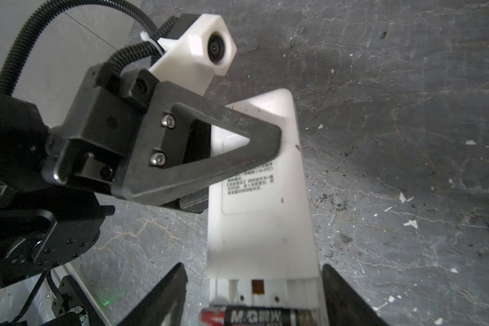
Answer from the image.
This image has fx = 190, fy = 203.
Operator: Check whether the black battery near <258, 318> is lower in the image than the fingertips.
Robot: yes
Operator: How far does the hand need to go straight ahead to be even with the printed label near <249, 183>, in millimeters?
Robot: 17 mm
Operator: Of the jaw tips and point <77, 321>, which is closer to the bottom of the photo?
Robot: point <77, 321>
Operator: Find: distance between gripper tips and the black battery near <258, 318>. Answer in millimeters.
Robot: 21 mm
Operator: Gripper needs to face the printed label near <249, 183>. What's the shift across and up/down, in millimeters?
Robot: 1 mm left; 38 mm up
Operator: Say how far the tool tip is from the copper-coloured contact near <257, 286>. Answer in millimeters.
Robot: 15 mm
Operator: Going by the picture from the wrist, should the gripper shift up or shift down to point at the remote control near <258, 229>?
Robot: up
